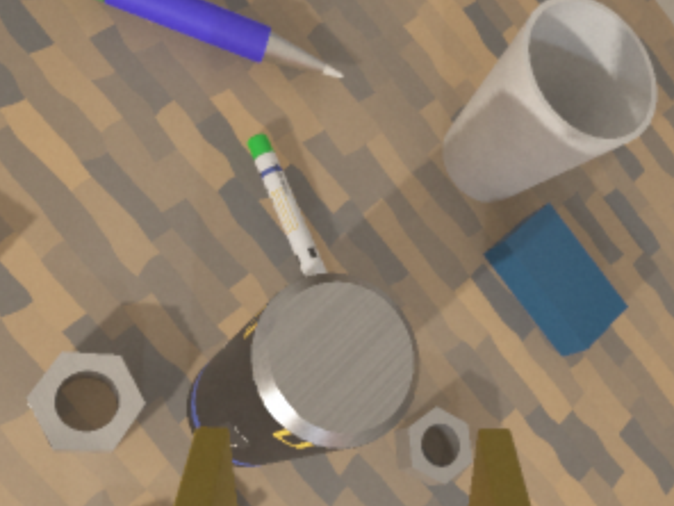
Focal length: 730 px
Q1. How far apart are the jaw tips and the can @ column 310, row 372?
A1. Distance from the claw tips to the can @ column 310, row 372 is estimated at 5.6 cm.

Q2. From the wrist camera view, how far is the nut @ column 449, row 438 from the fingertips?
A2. Distance from the claw tips to the nut @ column 449, row 438 is estimated at 21.0 cm.

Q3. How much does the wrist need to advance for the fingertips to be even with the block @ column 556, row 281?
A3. Depth-wise, along the approach, the block @ column 556, row 281 lies in front of the fingers by 22.5 cm.

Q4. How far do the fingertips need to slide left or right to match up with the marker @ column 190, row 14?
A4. The lateral offset of the marker @ column 190, row 14 from the gripper fingertips is 7.8 cm to the left.

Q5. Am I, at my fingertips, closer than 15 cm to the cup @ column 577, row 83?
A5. no

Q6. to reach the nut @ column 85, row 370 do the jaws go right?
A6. no

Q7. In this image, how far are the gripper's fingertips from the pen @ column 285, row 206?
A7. The pen @ column 285, row 206 lies roughly 21.9 cm from the fingertips.

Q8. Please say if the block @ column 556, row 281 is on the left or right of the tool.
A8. To grasp the block @ column 556, row 281, the jaws have to slide right.

